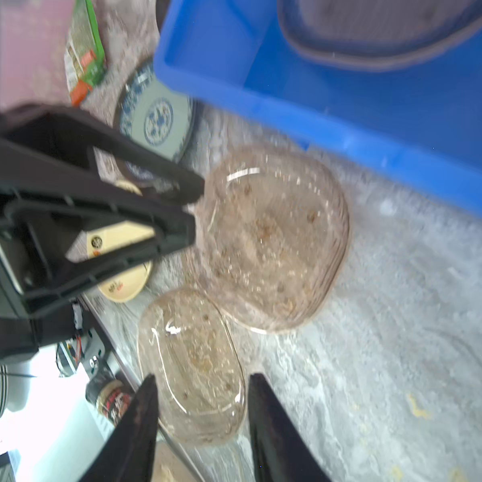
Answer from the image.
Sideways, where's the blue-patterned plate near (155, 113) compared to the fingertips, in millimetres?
55 millimetres left
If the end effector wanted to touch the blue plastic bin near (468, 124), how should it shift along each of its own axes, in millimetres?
163 millimetres right, 70 millimetres up and 110 millimetres forward
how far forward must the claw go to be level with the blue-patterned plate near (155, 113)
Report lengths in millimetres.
316 millimetres
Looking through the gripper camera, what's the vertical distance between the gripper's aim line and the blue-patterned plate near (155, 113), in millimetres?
62 millimetres up
